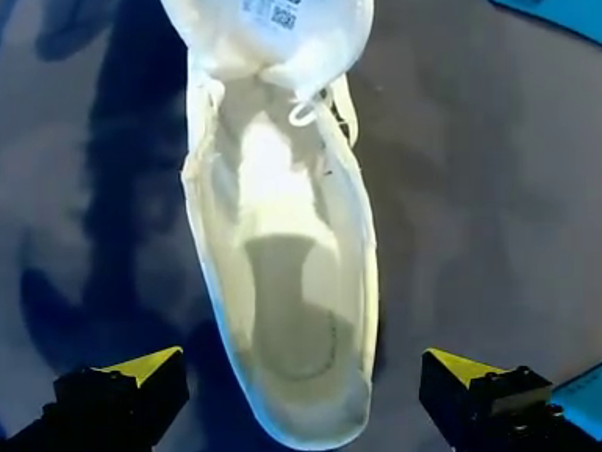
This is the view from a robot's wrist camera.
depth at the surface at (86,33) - 9.1 inches
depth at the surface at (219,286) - 5.0 inches
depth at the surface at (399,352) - 8.7 inches
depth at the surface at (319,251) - 8.4 inches
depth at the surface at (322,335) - 8.4 inches
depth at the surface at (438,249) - 9.0 inches
